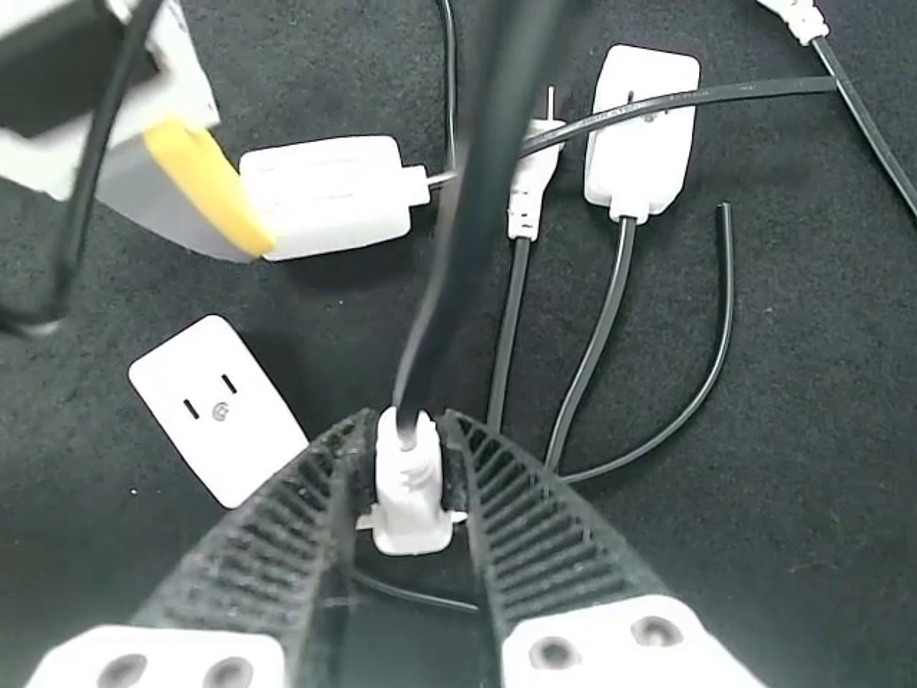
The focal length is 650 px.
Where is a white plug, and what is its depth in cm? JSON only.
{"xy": [409, 502], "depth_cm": 12.2}
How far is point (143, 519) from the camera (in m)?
0.19
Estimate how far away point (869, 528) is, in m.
0.19
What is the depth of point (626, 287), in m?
0.21
